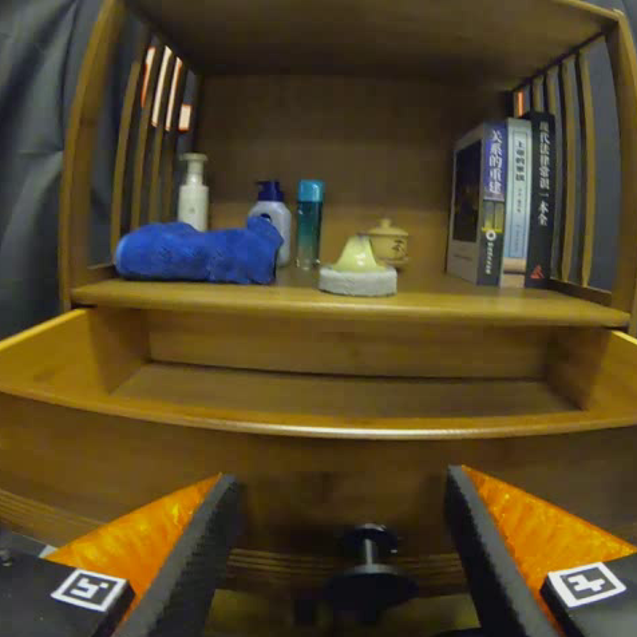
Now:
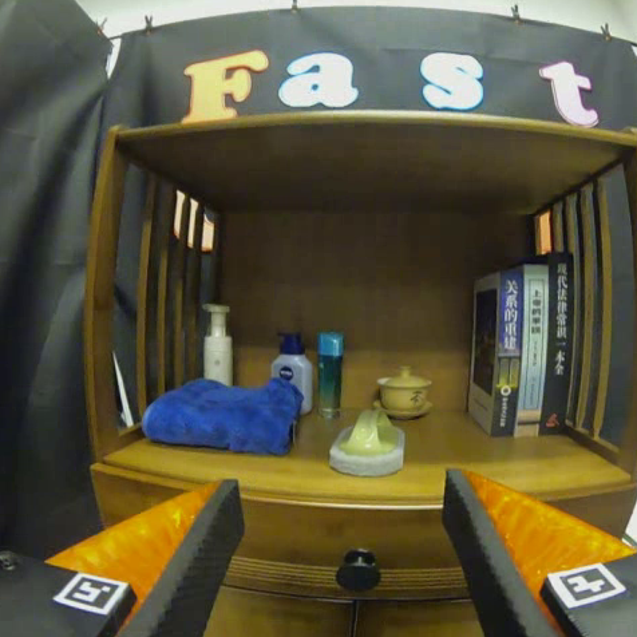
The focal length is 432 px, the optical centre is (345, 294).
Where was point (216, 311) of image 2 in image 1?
[193, 159]
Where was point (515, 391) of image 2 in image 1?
[501, 236]
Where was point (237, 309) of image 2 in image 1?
[214, 162]
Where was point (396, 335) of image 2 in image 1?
[375, 193]
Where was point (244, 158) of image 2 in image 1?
[236, 6]
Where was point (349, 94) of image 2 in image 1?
out of view
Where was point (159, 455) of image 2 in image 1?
[133, 286]
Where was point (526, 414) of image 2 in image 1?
[512, 262]
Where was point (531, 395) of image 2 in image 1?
[517, 242]
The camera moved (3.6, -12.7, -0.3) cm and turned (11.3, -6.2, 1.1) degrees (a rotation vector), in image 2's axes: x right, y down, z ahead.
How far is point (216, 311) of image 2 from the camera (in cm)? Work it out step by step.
In image 1: (193, 159)
Lens distortion: too large to triangulate
Estimated depth ~ 63.9 cm
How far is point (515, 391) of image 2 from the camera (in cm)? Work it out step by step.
In image 1: (501, 236)
Lens distortion: too large to triangulate
Estimated depth ~ 51.3 cm
